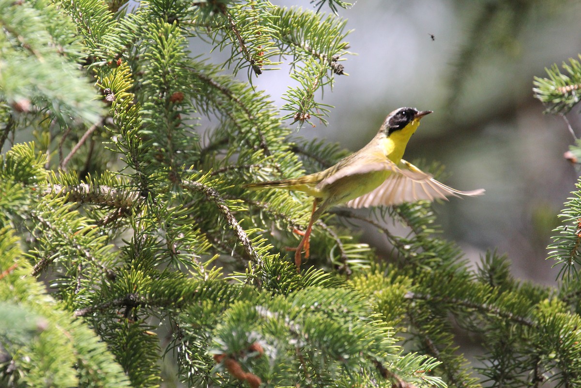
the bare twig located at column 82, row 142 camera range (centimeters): 35.6
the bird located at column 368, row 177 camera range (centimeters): 37.4
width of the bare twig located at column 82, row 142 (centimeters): 0.4
